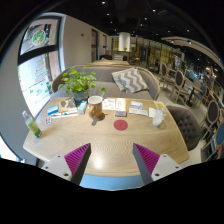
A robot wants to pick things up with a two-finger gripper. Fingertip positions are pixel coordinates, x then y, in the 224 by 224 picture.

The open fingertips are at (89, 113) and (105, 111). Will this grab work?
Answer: No

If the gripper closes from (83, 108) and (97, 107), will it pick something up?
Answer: No

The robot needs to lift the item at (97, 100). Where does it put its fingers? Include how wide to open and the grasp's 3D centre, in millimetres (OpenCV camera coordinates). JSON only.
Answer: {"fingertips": [[88, 105], [102, 104]], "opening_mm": 90, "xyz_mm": [-104, -39, 526]}

